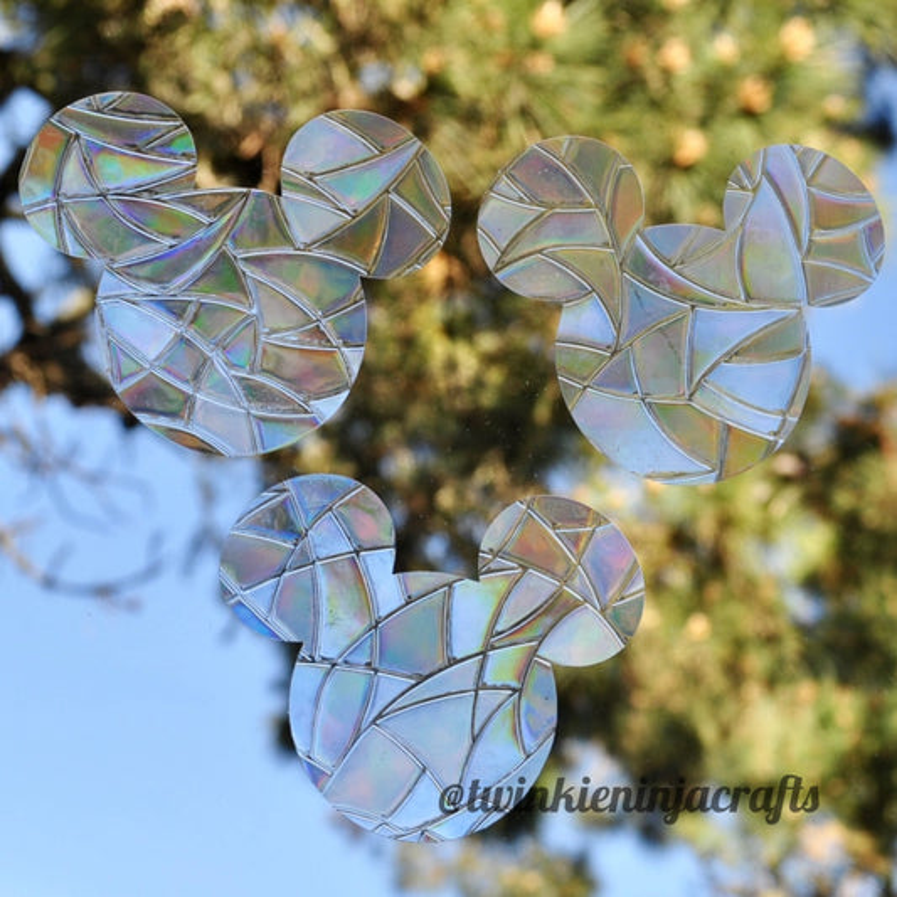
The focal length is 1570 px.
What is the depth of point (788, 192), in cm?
37.0
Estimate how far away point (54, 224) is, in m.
0.368
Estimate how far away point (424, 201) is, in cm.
37.0
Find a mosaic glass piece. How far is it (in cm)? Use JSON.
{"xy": [233, 261], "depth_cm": 37.5}
